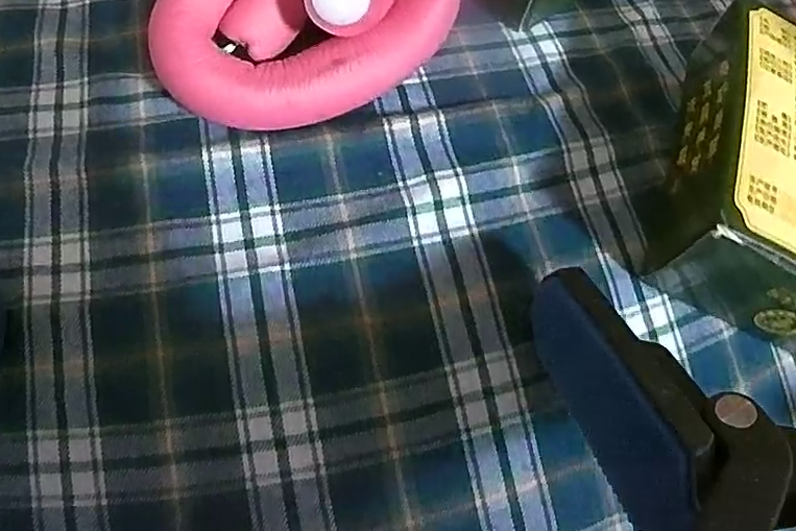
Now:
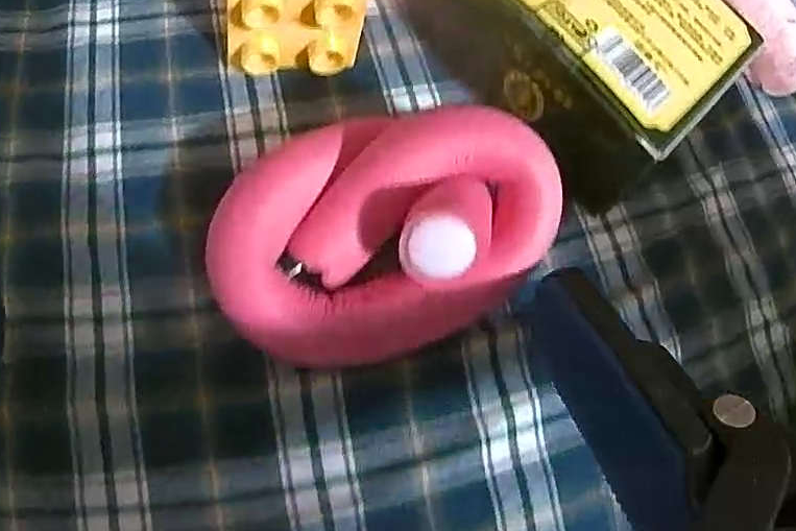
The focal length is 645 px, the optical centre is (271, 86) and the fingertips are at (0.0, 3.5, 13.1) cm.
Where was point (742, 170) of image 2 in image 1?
[676, 9]
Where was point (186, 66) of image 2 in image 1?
out of view
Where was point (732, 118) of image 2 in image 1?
out of view
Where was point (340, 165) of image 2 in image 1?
out of view
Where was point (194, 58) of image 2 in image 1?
out of view
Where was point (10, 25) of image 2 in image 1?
out of view
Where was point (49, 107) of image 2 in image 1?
out of view
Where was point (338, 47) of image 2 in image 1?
out of view
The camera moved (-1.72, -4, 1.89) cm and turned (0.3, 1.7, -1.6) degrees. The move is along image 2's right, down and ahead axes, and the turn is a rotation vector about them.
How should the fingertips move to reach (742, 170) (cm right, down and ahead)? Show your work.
Same point in image 1: (676, 9)
Lens distortion: too large to triangulate
Depth ≈ 13.7 cm
Right of the camera ≈ 12.5 cm
Down from the camera ≈ 2.2 cm
Offset = (right, down, depth) − fingertips = (12.5, 2.2, 13.7) − (0.0, 3.5, 13.1) = (12.5, -1.3, 0.6) cm
Between the fingers? no
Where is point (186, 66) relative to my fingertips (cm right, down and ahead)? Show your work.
Same point in image 1: out of view, so can't triangulate
Depth ≈ 14.9 cm
Right of the camera = (x − centre x) × depth ÷ focal length = (186 − 271) × 14.9 ÷ 645 = -2.0 cm
Down from the camera = (y − centre y) × depth ÷ focal length = (66 − 86) × 14.9 ÷ 645 = -0.5 cm
Offset = (right, down, depth) − fingertips = (-2.0, -0.5, 14.9) − (0.0, 3.5, 13.1) = (-2.0, -4.0, 1.8) cm
Between the fingers? no
